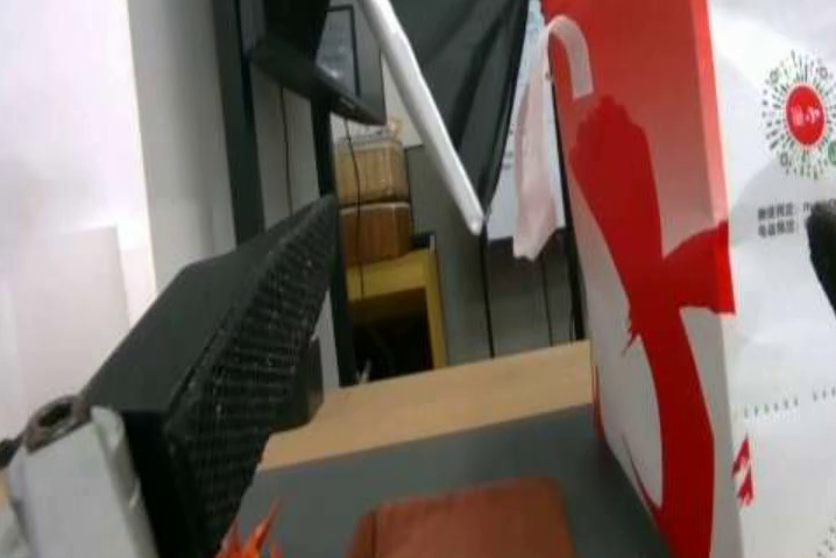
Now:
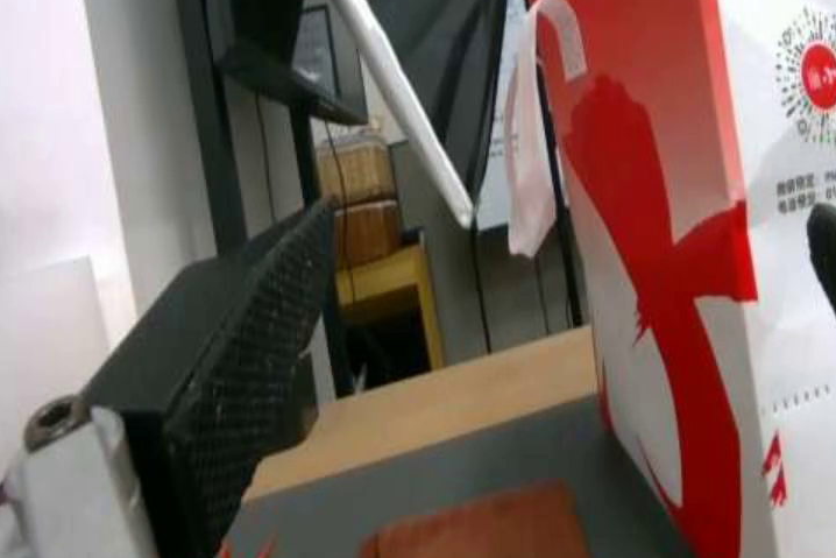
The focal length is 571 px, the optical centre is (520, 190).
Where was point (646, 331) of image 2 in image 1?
[636, 338]
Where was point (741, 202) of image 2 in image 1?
[724, 222]
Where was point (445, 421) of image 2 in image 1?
[445, 416]
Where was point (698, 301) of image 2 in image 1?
[682, 311]
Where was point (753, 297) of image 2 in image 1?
[731, 311]
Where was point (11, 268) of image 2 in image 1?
[42, 230]
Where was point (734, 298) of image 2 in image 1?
[714, 311]
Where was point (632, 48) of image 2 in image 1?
[634, 74]
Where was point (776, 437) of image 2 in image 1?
[745, 441]
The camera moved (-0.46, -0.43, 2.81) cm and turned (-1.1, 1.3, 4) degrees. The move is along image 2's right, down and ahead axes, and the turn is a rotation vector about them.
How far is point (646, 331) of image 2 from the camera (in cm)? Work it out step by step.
Same point in image 1: (636, 338)
Lens distortion: small, but non-square pixels can throw off triangulation
Depth ≈ 36.3 cm
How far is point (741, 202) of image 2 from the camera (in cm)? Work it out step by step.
Same point in image 1: (724, 222)
Lens distortion: small
Without the rotation = (724, 222) rotated by (1.1, -1.3, -4) degrees = (711, 197)
Parallax in x = 711 - 741 = -30 px
Pixels from centre = 711 - 520 = 191 px
Depth = (focal length × move right - pixels from centre × move ahead) / parallax = (571 × (-0.46) - 191 × 2.81) / (-30) = (-262.66 - 536.71) / (-30) = -799.37 / (-30) = 26.6 cm
